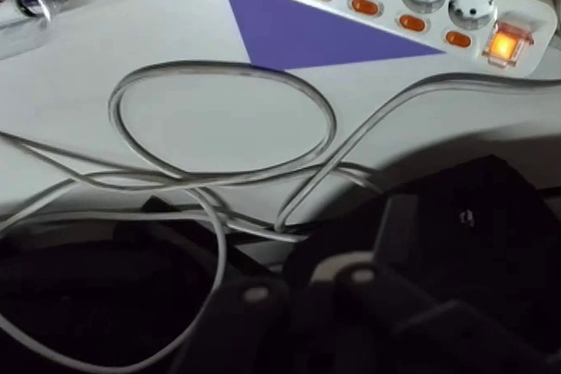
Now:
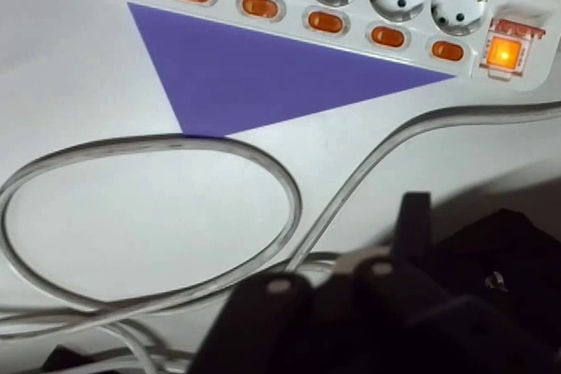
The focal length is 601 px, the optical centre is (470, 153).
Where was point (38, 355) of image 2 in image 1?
[138, 200]
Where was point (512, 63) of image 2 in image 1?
[508, 55]
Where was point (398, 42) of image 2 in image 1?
[420, 28]
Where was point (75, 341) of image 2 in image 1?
[165, 195]
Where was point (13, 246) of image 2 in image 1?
[125, 126]
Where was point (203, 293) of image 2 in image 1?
[257, 178]
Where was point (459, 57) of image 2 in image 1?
[466, 44]
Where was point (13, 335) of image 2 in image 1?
[124, 187]
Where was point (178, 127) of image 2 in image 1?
[249, 60]
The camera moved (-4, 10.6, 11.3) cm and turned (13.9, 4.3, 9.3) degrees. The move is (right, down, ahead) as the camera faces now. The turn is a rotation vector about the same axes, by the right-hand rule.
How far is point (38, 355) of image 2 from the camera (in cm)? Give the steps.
Same point in image 1: (138, 200)
Lens distortion: small
Without the rotation = (138, 200) rotated by (-13.9, -4.3, -9.3) degrees = (79, 423)
Shift in y = 423 - 355 = 68 px
Pixels from centre = 423 - 153 = 270 px
Depth = (focal length * move down - pixels from centre * move ahead) / shift = (601 * 10.6 - 270 * 11.3) / 68 = (6370.6 - 3051) / 68 = 3319.6 / 68 = 48.8 cm
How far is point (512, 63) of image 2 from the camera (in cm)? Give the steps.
Same point in image 1: (508, 55)
Lens distortion: small
Without the rotation = (508, 55) rotated by (-13.9, -4.3, -9.3) degrees = (458, 200)
Shift in y = 200 - 63 = 137 px
Pixels from centre = 200 - 153 = 47 px
Depth = (focal length * move down - pixels from centre * move ahead) / shift = (601 * 10.6 - 47 * 11.3) / 137 = (6370.6 - 531.1) / 137 = 5839.5 / 137 = 42.6 cm
